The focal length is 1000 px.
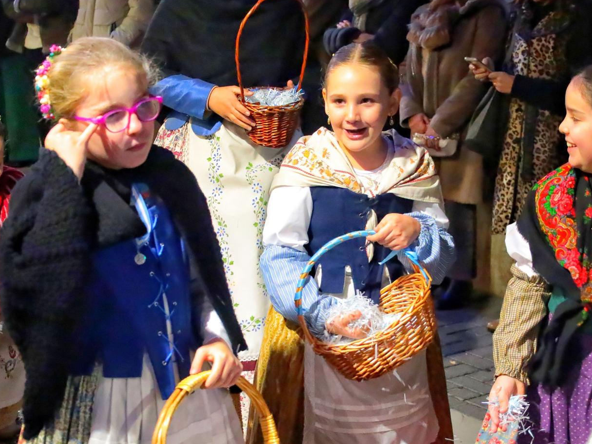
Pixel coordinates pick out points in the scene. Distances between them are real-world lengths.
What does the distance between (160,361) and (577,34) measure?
3.29 m

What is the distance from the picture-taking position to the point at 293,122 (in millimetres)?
3813

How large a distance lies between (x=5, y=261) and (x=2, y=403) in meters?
1.99

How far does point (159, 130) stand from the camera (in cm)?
431

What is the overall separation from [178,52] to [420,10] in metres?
2.33

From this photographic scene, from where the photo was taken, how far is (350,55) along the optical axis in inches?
130

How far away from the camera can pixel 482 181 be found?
237 inches

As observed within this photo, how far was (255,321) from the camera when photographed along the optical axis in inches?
154

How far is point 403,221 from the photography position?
10.5ft

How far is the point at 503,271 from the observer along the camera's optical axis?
6174 millimetres

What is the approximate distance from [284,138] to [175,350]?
51.4 inches

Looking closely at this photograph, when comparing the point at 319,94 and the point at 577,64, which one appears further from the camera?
the point at 577,64

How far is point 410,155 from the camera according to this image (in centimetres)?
341

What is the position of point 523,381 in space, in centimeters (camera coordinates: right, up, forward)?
(69, -48, 298)

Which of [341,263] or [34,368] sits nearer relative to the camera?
[34,368]

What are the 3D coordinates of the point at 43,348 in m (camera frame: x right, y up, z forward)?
(-0.63, -0.32, 2.51)

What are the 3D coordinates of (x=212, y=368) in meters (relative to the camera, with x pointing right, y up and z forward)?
(-0.22, -0.38, 2.62)

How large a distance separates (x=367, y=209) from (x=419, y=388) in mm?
632

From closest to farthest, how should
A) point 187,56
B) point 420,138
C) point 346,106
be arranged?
point 346,106 < point 187,56 < point 420,138

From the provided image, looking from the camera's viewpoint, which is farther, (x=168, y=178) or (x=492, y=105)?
(x=492, y=105)

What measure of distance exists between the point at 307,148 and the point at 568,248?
0.98m

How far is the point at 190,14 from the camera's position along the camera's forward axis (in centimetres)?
402

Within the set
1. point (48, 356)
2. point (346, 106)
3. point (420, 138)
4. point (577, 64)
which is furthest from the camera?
point (420, 138)
